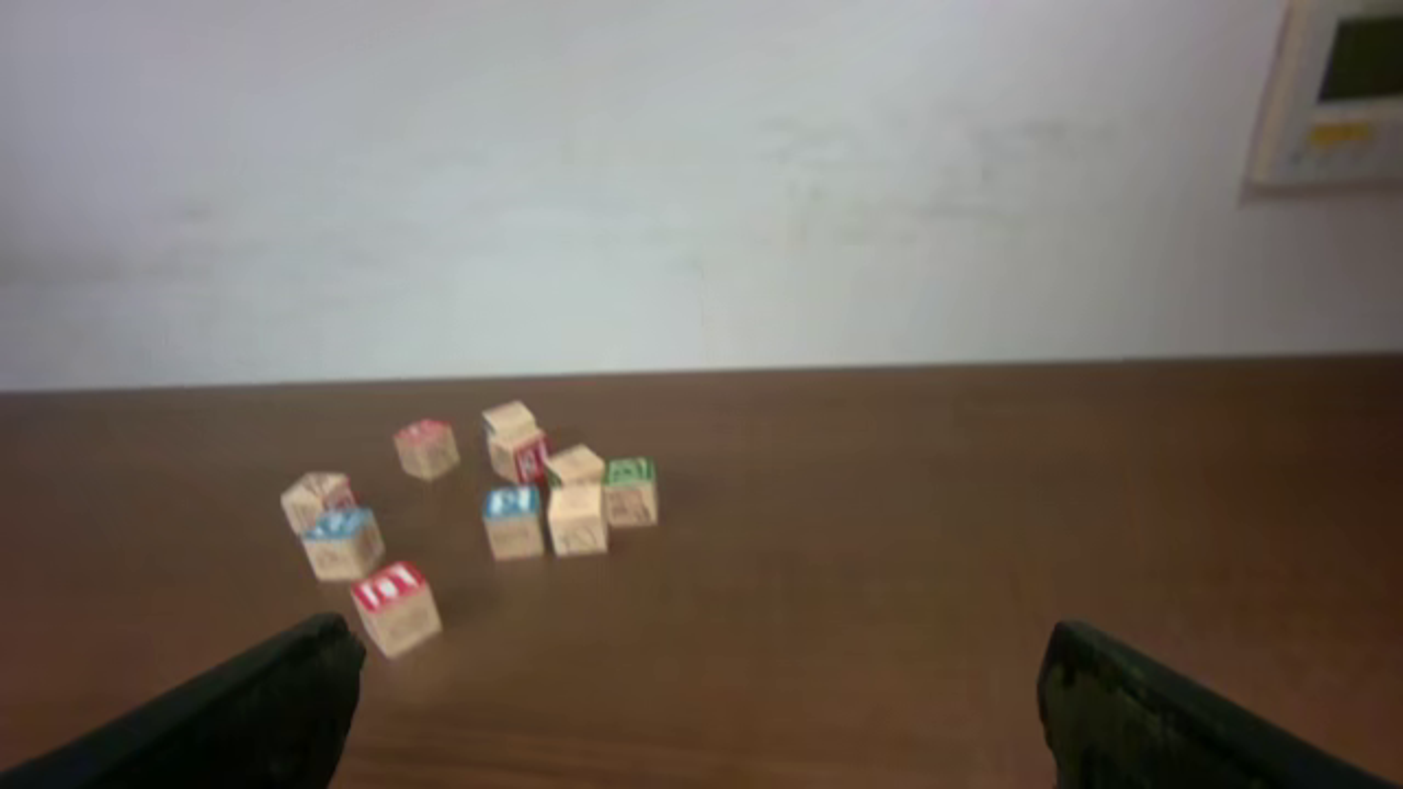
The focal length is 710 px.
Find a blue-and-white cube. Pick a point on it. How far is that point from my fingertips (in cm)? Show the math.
Where the fingertips would meet: at (693, 653), depth: about 9.5 cm
Blue-and-white cube: at (514, 502), depth: about 42.1 cm
Ahead = object depth - fingertip depth = 42.1 - 9.5 = 32.6 cm
Right of the fingertips: about -10.7 cm
Down from the fingertips: about 3.1 cm
Distance = sqrt(ahead^2 + right^2 + down^2) = sqrt(32.6^2 + (-10.7)^2 + 3.1^2) = 34.5 cm
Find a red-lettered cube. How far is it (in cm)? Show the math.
Location: (391, 595)
Edges: (380, 573), (416, 646)
Span in pixels = sqrt((416 - 380)^2 + (646 - 573)^2) = 81 px
Actual span: about 4.2 cm
Depth = focal length * actual span / span in pixels = 710 * 4.2 / 81 = 36.8 cm
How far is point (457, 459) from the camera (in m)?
0.53
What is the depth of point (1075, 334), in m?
0.59
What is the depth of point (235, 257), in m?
0.65
